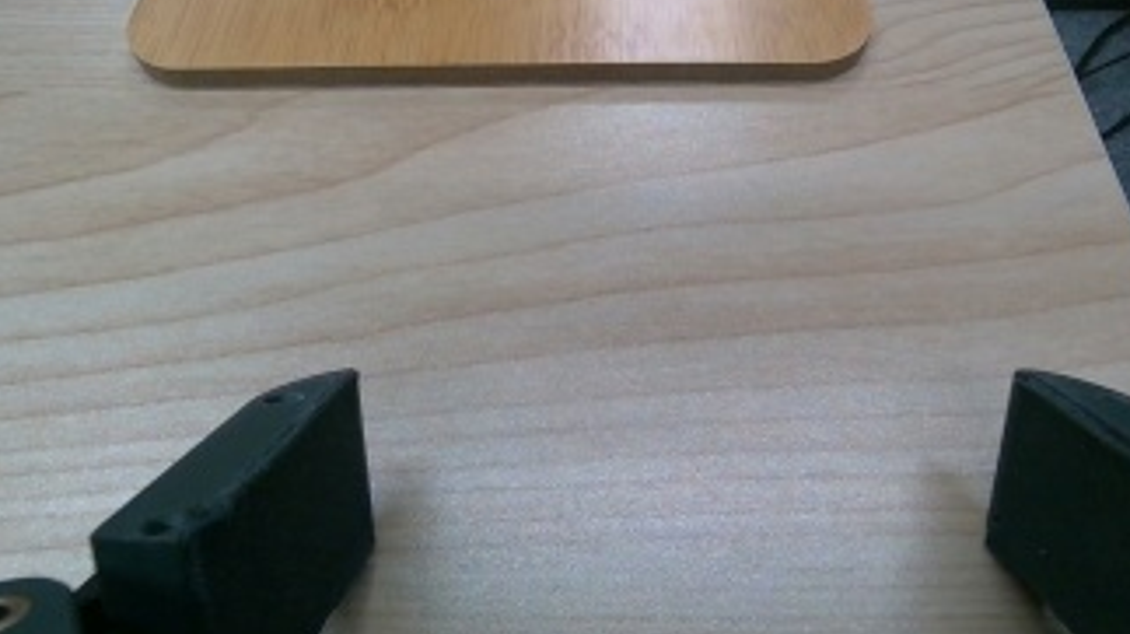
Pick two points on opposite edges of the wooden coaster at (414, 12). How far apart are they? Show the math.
True size ≈ 14.0 cm
Edges: (134, 12), (865, 12)
Apparent size = 865 - 134 = 731 px
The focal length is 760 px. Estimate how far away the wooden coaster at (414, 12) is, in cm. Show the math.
Depth = focal length * true size / apparent size = 760 * 14.0 / 731 = 14.6 cm
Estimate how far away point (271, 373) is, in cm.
11.2
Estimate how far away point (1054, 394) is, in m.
0.08
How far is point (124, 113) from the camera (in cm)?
13.7
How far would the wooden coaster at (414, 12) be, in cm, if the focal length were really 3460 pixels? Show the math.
Depth = focal length * true size / apparent size = 3460 * 14.0 / 731 = 66.3 cm
